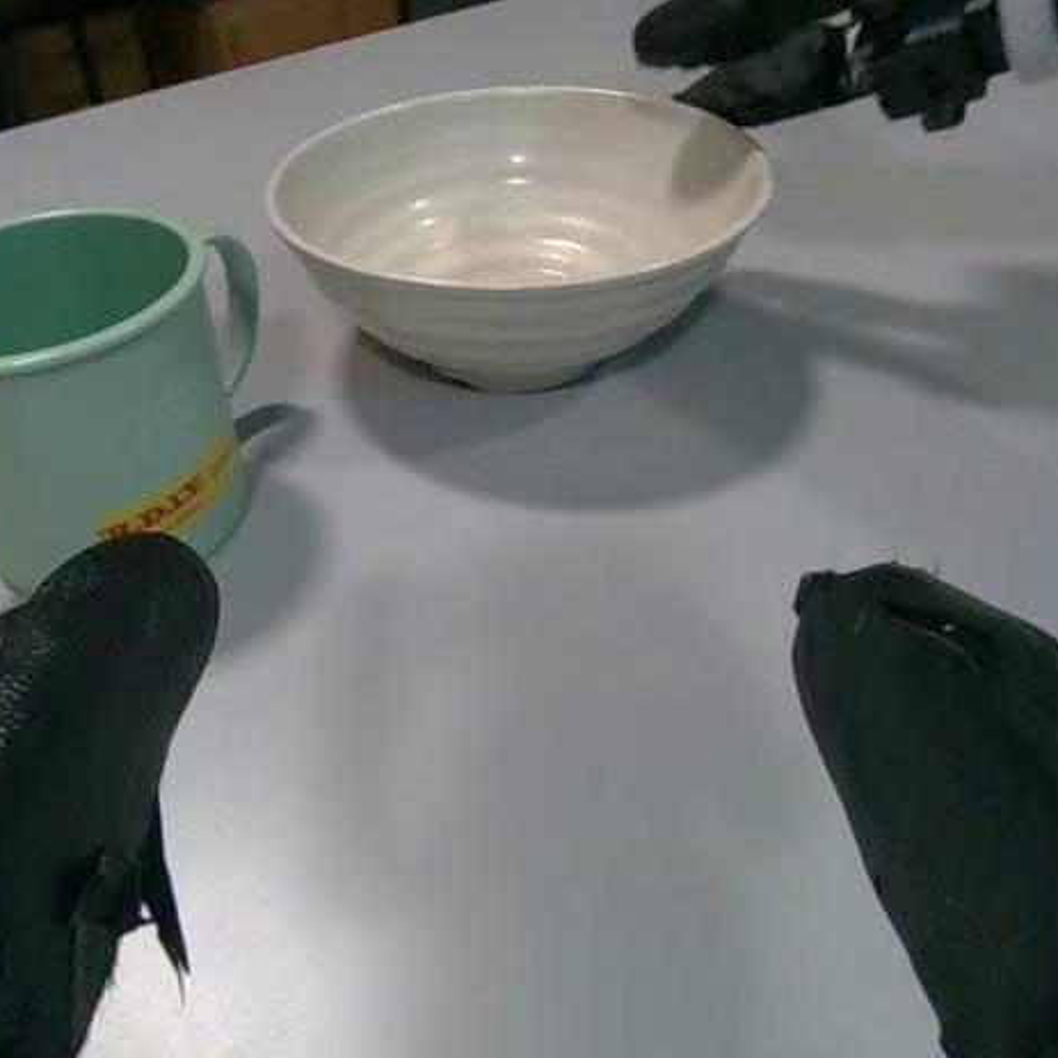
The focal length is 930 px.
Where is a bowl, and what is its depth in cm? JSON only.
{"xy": [510, 234], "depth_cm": 36.4}
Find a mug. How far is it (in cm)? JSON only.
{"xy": [62, 366], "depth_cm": 19.5}
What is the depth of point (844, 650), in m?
0.090
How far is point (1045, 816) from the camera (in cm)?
6.5
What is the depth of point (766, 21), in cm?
28.1
